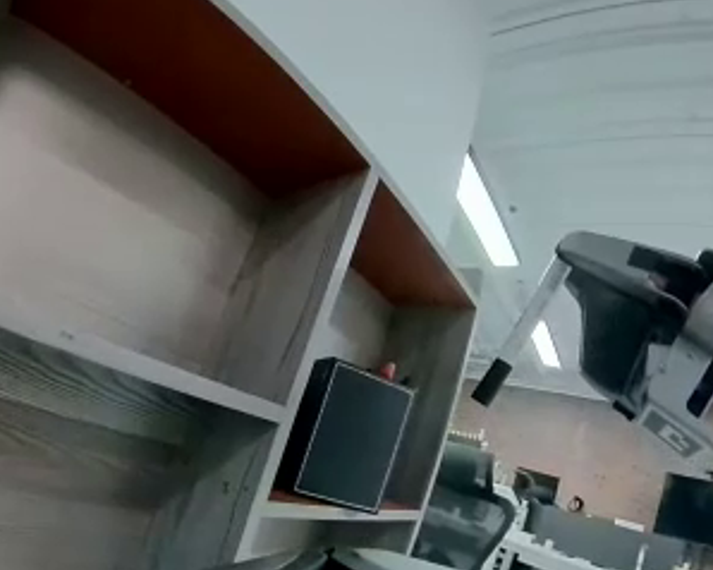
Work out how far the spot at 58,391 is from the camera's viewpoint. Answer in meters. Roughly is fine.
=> 0.20
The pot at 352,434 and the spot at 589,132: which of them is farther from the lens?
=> spot at 589,132
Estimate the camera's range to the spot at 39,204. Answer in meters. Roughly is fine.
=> 0.22
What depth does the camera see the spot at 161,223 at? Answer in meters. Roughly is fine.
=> 0.29
